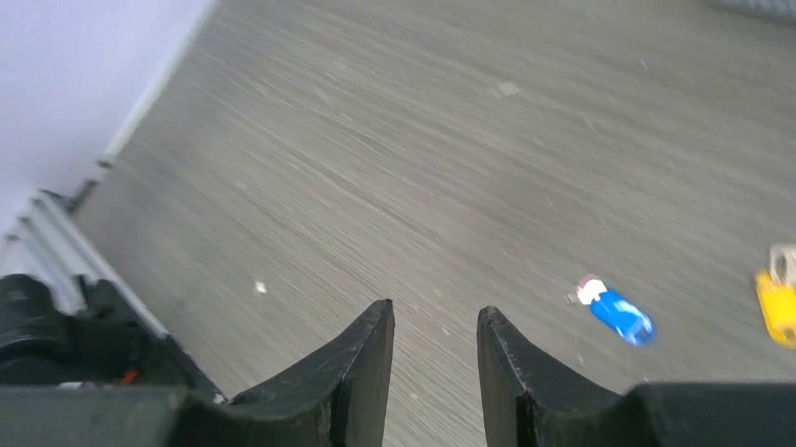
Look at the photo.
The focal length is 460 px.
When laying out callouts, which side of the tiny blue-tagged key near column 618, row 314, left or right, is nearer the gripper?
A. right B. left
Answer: B
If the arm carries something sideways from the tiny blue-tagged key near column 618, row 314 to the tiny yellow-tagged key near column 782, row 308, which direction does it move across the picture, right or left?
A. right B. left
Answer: A
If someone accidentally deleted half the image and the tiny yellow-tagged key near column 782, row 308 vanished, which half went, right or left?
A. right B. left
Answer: A
